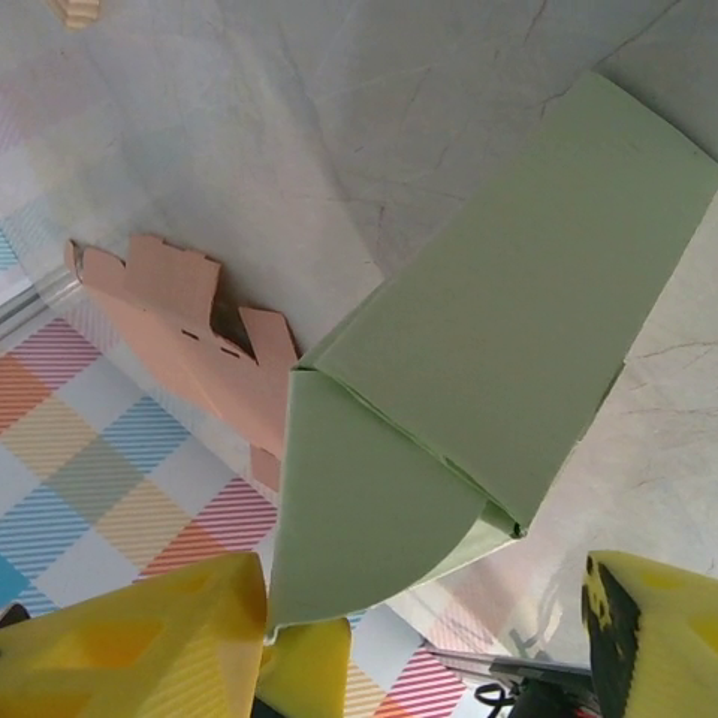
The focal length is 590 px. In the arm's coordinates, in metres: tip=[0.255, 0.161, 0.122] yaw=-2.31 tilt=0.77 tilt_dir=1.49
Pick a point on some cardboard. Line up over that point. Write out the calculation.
Cardboard: pixel (440, 410)
Spot straight below the gripper: (691, 218)
Gap right in the picture ≈ -0.011 m
Gap up in the picture ≈ 0.017 m (measured parallel to the ground, though from here the point appears below the landing spot)
Picture right, in the arm's axes = (cos(yaw), sin(yaw)) = (cos(-2.31), sin(-2.31)) = (-0.674, -0.739)
Picture up, in the arm's axes = (-sin(yaw), cos(yaw)) = (0.739, -0.674)
Move = gap right × picture right + gap up × picture up = -0.011 × (-0.674, -0.739) + 0.017 × (0.739, -0.674) = (0.020, -0.003) m
New position = tip + move = (0.255, 0.161) + (0.020, -0.003) = (0.275, 0.158) m
Length of the move = √(0.020² + (-0.003)²) = 0.02022 m
Lined up to begin with (within 0.02 m)? 0.02022 ≥ 0.02, so no
